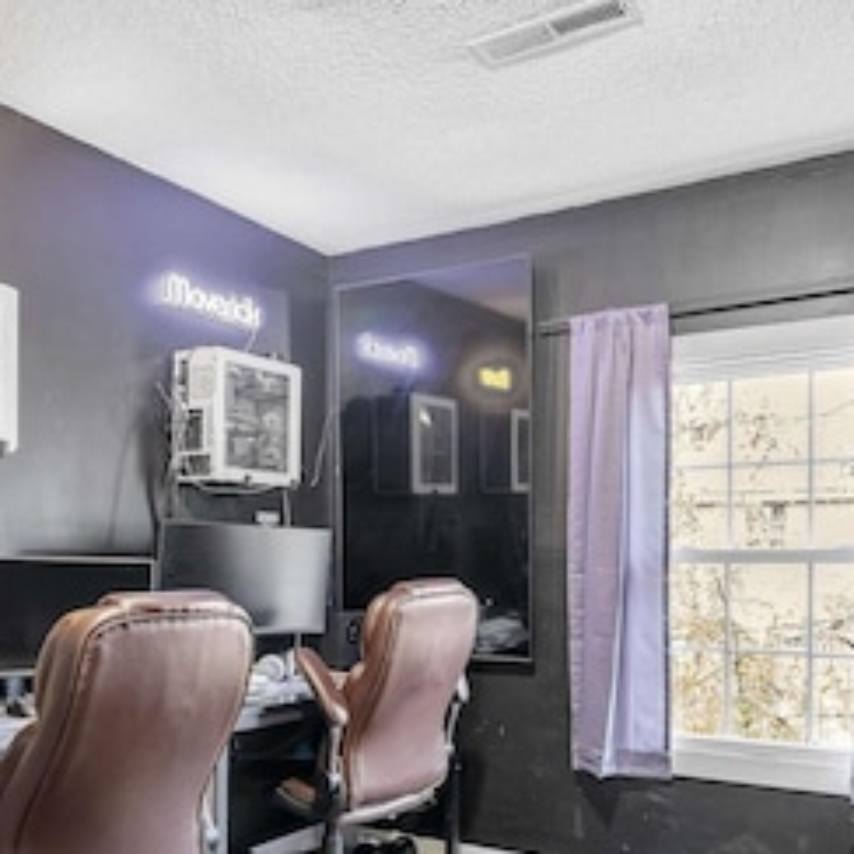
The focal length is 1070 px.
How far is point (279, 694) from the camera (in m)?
3.64
